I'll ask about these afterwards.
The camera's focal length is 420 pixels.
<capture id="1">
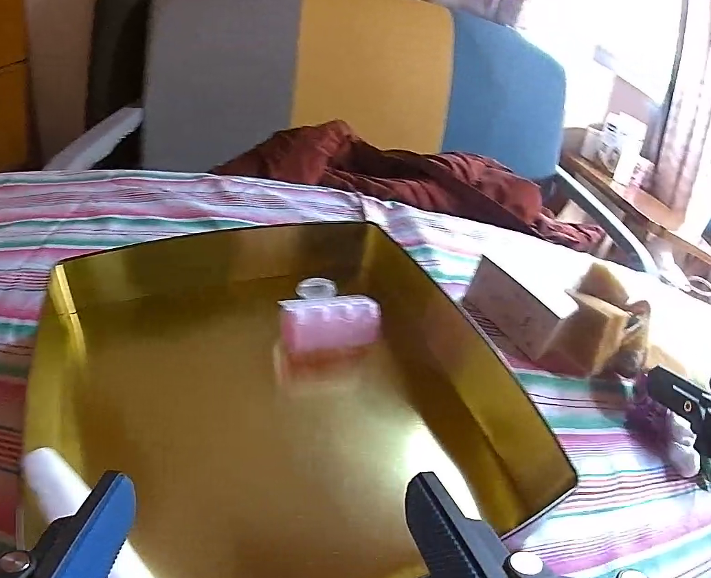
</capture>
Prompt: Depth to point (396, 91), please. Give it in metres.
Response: 0.985 m or so.

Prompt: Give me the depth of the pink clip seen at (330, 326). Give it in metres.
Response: 0.293 m from the camera.

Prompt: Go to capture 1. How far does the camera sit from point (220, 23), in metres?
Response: Roughly 0.868 m from the viewpoint.

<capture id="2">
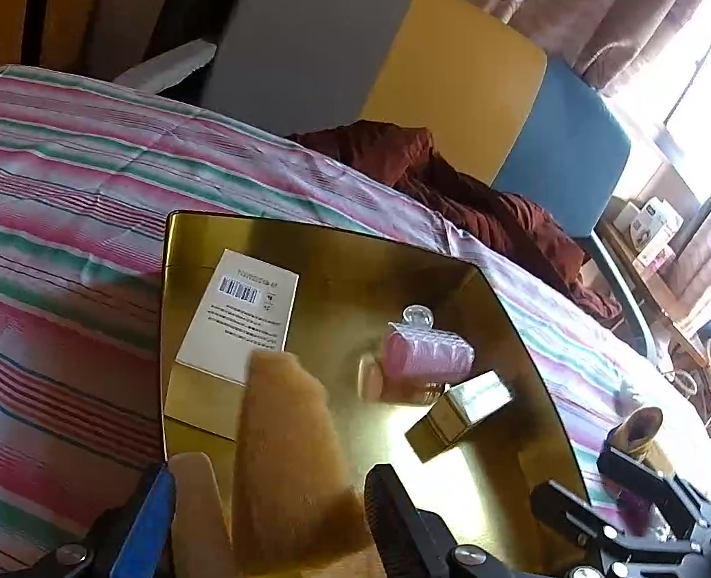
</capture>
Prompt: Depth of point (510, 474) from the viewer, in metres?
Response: About 0.301 m from the camera.

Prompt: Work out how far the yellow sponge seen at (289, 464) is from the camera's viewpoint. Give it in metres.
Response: The camera is 0.130 m from the yellow sponge seen at (289, 464).

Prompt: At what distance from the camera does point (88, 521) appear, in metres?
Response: The depth is 0.152 m.

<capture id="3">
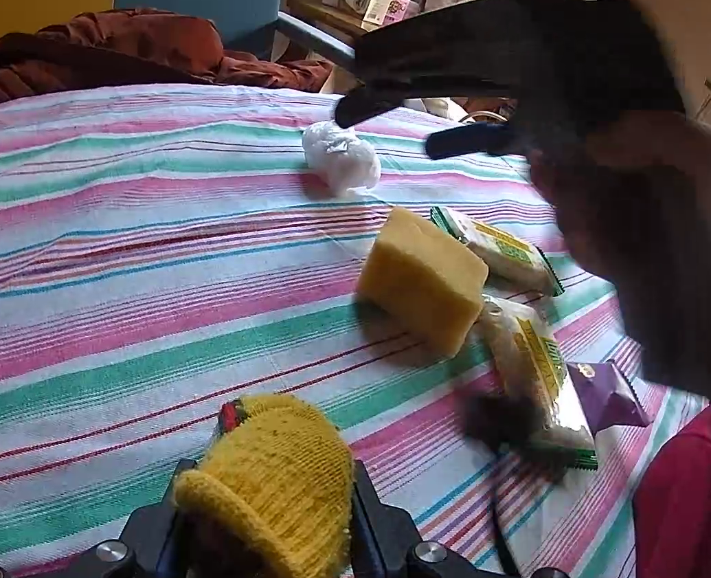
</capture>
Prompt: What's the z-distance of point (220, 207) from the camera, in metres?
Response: Around 0.231 m.

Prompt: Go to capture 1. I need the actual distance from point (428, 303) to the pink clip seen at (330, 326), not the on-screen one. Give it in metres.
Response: Close to 0.082 m.

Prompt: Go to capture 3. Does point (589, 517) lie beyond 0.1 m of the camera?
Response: Yes.

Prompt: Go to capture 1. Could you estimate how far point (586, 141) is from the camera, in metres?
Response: About 1.381 m from the camera.

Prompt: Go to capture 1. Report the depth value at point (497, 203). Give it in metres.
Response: It's 0.667 m away.

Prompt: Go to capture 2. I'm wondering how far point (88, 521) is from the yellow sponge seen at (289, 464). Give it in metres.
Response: Somewhere around 0.121 m.

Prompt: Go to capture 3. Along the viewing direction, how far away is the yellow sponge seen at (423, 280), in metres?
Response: 0.201 m.

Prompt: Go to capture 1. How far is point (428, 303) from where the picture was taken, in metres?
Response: I'd say 0.325 m.

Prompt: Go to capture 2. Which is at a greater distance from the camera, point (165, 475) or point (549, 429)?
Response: Farther: point (549, 429)

